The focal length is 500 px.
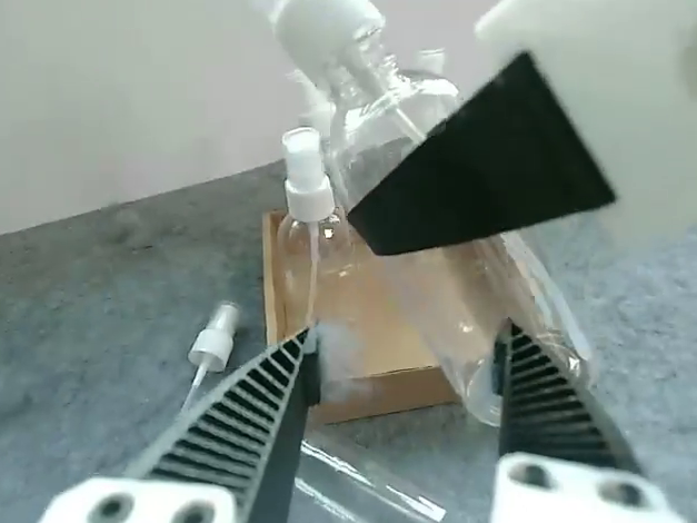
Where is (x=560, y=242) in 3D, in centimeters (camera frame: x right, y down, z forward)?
(14.8, -1.4, 35.1)

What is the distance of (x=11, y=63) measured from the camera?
1.185 feet

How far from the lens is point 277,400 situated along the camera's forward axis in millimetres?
104

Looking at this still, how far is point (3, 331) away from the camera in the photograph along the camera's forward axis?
32.9cm

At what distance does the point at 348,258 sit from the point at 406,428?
0.133m

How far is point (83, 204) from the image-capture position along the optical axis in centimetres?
43.8

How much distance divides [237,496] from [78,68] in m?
0.396

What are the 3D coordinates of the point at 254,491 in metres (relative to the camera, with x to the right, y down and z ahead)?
(-0.015, 0.037, 0.081)

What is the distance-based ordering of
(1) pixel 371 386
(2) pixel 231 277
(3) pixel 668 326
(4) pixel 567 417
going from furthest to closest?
(2) pixel 231 277 > (3) pixel 668 326 > (1) pixel 371 386 > (4) pixel 567 417

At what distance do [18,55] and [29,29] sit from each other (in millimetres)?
21

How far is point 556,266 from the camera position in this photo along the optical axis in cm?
33.4

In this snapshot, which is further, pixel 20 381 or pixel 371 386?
pixel 20 381

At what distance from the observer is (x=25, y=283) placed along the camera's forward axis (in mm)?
360

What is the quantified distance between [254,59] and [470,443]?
0.337 meters

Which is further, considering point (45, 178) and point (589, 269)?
point (45, 178)

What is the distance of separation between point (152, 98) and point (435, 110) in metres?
0.364

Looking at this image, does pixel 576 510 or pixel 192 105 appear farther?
pixel 192 105

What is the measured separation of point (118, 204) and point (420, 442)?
1.041ft

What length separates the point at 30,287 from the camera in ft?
1.170

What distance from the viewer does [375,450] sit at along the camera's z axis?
0.825ft

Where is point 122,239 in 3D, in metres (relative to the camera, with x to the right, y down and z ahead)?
(-0.173, -0.017, 0.387)

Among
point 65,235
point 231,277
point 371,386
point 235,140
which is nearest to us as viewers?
point 371,386

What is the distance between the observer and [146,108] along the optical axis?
41.1 cm
